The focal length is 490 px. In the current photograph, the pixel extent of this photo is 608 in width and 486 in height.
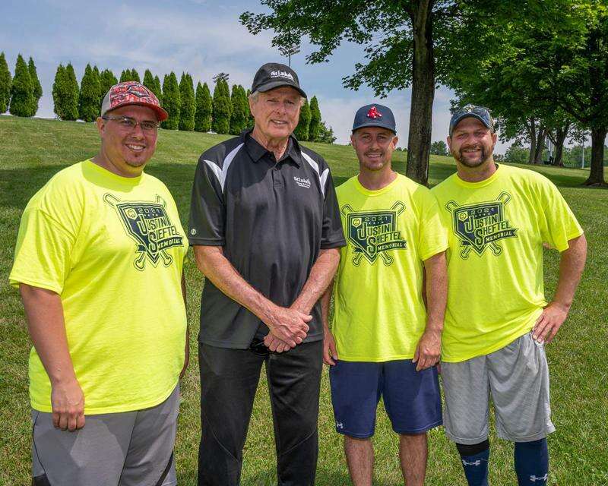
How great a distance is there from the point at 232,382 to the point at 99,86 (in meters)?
43.5

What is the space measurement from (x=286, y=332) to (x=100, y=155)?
147cm

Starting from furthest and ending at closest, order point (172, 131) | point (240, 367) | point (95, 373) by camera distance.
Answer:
point (172, 131) → point (240, 367) → point (95, 373)

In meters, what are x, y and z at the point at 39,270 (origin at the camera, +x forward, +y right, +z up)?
(2.31, -1.26, -0.13)

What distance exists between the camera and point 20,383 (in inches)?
205

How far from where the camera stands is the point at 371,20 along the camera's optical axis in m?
19.2

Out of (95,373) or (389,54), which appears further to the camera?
(389,54)

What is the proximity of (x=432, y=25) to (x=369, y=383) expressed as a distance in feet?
54.4

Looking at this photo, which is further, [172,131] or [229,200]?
[172,131]

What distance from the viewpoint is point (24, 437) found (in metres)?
4.44

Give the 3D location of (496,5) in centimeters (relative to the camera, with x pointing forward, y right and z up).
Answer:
(1466, 580, 715)

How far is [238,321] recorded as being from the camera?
3.02 metres

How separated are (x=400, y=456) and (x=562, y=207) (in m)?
2.19

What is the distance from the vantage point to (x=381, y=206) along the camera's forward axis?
138 inches

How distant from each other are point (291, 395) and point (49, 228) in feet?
5.66

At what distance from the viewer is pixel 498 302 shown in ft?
11.2

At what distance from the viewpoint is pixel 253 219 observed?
294cm

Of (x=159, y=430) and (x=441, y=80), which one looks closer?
(x=159, y=430)

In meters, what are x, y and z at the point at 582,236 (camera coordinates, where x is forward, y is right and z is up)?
(3.62, 2.07, 0.05)

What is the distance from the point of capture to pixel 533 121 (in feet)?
176

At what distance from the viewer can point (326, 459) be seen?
14.8 ft

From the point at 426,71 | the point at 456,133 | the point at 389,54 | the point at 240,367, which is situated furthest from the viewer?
the point at 389,54

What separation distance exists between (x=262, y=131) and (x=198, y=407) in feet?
10.8
